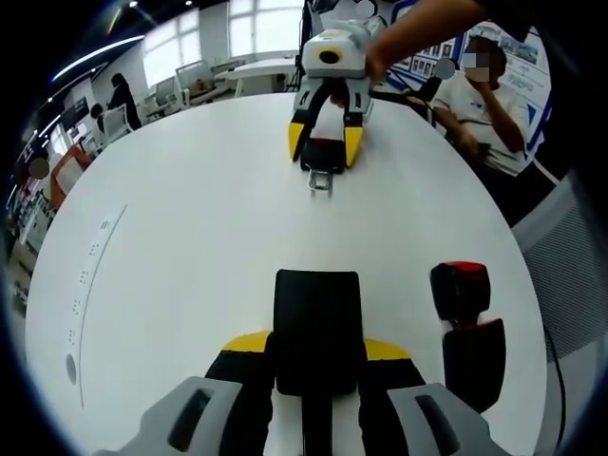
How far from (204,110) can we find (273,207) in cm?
47.3

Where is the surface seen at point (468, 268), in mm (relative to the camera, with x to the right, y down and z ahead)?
(121, 17, 122)

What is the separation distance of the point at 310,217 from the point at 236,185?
0.314ft

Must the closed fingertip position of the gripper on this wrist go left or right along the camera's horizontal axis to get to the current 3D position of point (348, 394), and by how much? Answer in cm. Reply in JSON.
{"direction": "right", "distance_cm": 1.9}

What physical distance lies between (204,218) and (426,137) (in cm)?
41.4

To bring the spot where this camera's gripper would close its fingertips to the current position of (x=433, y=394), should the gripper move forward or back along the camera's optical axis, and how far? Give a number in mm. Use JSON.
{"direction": "back", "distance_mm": 68}

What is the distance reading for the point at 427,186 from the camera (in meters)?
0.221

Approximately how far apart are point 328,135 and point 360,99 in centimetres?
9.4

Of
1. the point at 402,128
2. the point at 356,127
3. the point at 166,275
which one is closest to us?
the point at 166,275

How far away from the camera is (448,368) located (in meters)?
0.099

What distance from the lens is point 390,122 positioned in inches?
13.45

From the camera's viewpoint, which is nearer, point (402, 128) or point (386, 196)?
point (386, 196)

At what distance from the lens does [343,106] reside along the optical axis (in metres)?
0.252

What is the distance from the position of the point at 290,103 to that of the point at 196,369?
1.677 feet

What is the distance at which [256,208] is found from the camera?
0.613 ft

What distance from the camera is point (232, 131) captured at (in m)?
0.293

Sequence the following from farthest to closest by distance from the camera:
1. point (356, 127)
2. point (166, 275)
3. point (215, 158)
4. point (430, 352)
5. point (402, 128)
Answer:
point (402, 128) > point (215, 158) > point (356, 127) > point (166, 275) > point (430, 352)

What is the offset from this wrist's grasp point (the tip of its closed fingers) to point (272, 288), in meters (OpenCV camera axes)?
(-0.033, -0.028, 0.028)

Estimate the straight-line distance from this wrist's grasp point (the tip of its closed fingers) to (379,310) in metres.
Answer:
0.051

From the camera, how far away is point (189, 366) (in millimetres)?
105

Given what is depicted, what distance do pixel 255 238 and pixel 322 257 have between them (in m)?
0.059

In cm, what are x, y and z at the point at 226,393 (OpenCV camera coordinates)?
(-3.0, 5.1, 5.2)

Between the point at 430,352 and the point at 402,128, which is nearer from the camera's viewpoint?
the point at 430,352

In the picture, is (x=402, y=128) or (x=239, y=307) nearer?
(x=239, y=307)

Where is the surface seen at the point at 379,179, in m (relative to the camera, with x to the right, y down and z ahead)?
(0.079, -0.080, 0.220)

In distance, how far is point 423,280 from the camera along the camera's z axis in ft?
0.489

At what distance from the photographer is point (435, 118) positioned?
0.734 m
